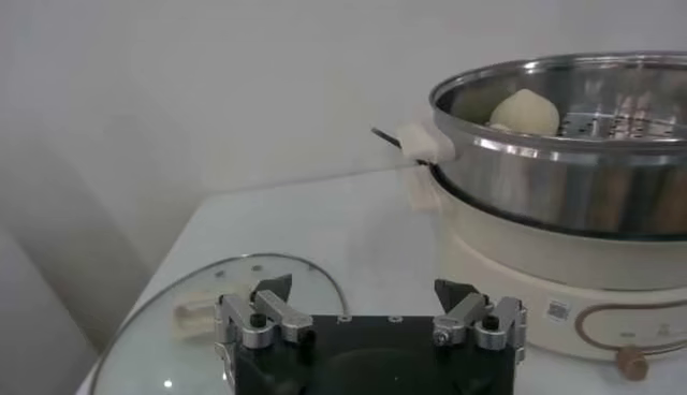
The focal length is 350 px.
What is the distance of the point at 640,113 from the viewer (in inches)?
15.58

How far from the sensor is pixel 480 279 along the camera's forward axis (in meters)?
0.327

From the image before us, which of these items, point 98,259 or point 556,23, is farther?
point 98,259

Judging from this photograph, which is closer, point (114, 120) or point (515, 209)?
point (515, 209)

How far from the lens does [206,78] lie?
0.628 meters

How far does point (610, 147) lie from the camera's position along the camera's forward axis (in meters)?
0.210

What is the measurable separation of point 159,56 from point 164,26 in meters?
0.051

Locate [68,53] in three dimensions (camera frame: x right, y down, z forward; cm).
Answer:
(-47.3, -24.9, 59.6)

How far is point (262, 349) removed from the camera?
0.477 feet

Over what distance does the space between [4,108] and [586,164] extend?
0.884m

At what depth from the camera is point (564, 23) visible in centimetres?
59.5

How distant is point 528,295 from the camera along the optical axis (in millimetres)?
294

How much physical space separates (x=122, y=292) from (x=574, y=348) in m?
0.937

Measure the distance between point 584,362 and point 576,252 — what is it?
0.135m

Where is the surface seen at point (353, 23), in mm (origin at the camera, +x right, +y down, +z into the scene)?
(14, -294, 590)

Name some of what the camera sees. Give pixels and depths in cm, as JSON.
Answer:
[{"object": "steamer", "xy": [559, 161], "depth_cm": 22.7}]

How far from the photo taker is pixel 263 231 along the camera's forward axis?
23.25 inches

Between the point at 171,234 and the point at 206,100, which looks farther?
the point at 171,234
